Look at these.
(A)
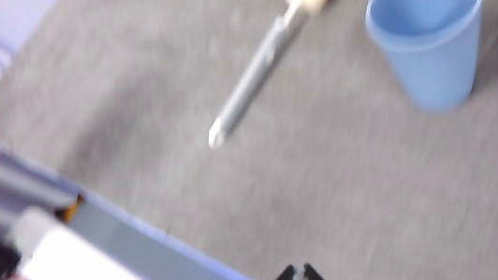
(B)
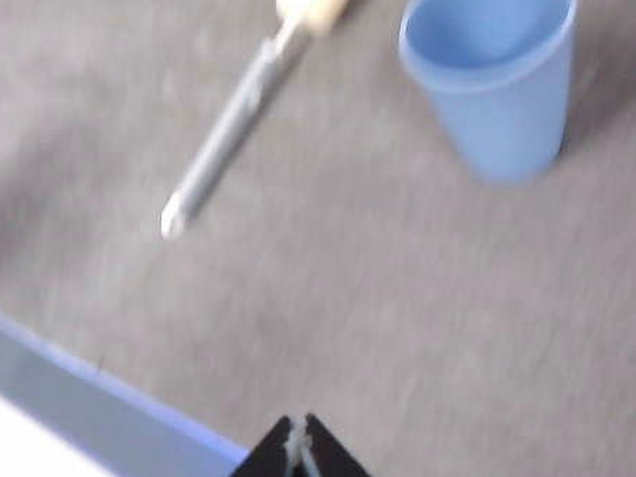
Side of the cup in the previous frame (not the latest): right.
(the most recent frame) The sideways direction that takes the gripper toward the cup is right.
